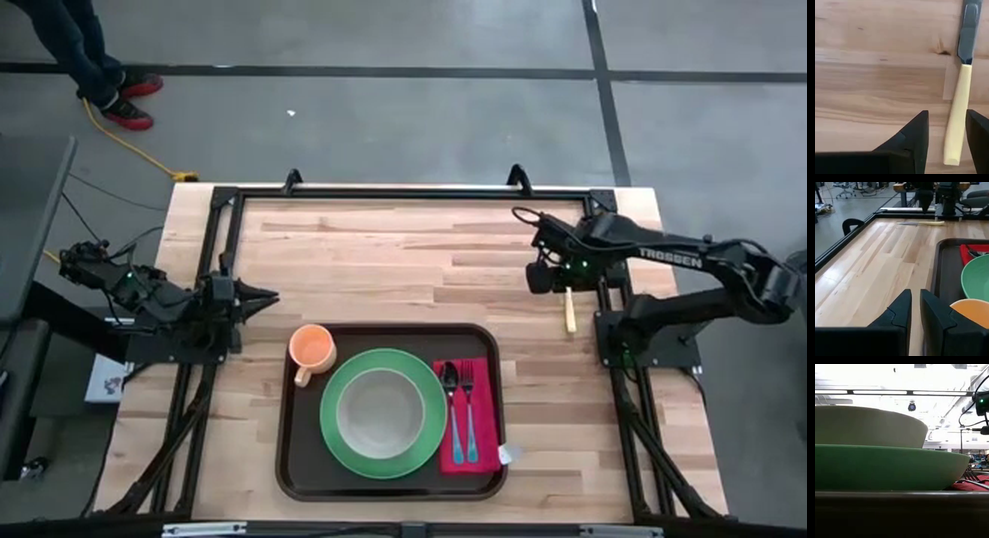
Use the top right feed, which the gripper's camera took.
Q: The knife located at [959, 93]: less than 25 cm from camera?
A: Yes
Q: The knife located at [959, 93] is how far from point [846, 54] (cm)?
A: 11.4
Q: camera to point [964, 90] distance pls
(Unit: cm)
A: 15.3
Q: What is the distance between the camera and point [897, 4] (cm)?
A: 14.6
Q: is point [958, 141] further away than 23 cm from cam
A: No
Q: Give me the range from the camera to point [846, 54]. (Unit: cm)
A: 16.4
